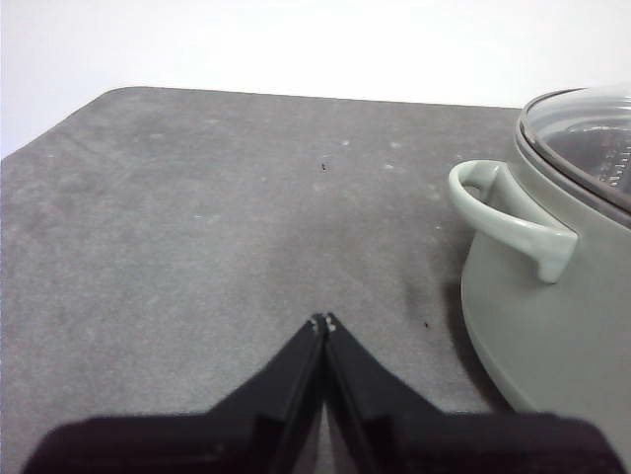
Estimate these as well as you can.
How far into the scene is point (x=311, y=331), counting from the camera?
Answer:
Roughly 11.6 centimeters from the viewpoint.
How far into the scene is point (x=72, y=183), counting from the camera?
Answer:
Roughly 44.3 centimeters from the viewpoint.
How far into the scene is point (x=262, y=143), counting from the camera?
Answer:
Roughly 55.3 centimeters from the viewpoint.
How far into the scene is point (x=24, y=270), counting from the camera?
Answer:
Roughly 32.7 centimeters from the viewpoint.
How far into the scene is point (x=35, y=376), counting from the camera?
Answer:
Roughly 25.1 centimeters from the viewpoint.
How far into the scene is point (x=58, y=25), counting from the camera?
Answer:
Roughly 68.1 centimeters from the viewpoint.
